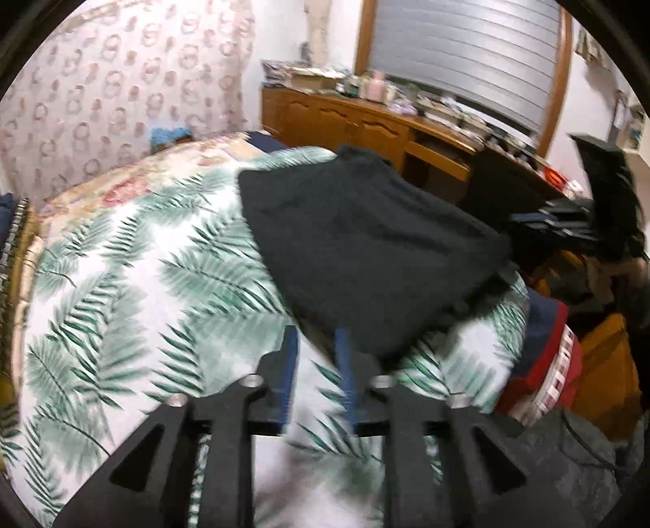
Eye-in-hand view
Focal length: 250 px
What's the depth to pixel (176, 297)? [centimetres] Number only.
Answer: 19.4
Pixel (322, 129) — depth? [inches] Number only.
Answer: 59.8
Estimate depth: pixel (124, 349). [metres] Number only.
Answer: 0.150
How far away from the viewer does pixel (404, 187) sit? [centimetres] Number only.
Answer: 29.7
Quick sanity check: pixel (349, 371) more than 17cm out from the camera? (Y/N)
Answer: N
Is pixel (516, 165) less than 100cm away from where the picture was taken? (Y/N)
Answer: Y
